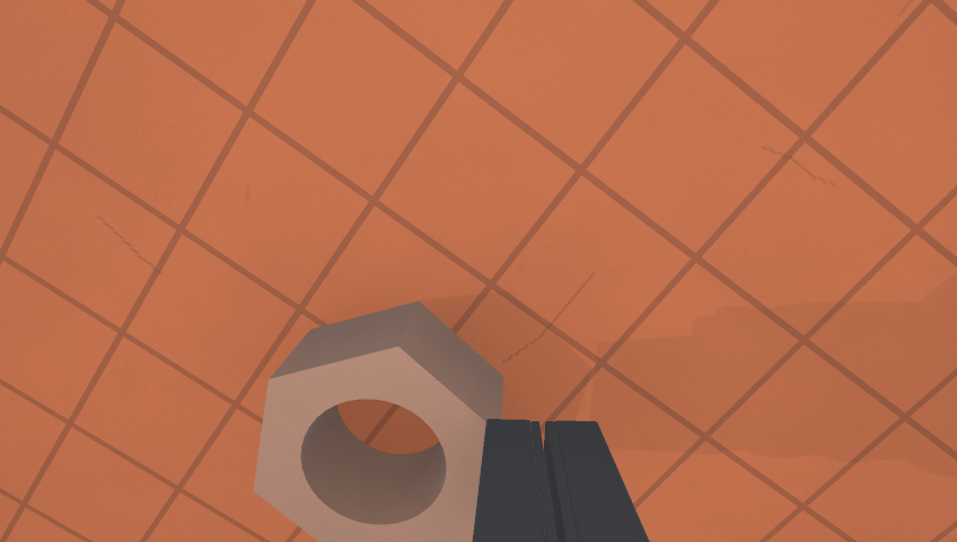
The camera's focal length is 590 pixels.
> For alignment with the nut, is a rightward move of the end effector required?
no
> For alignment with the spot at <734, 385>, is a rightward move of the end effector required?
yes
> For alignment with the spot at <663, 6>, is a rightward move of the end effector required?
yes
> Is it an upward or downward move in the gripper's image to point at the spot at <477, 364>?
Go up.
> in the cam frame, jaws up or down toward the spot at <663, 6>
Go up.
> Up-down offset from the TCP line to the spot at <734, 385>, per the wrist camera? In centimeters, please.
Jog 0.5 centimetres up.
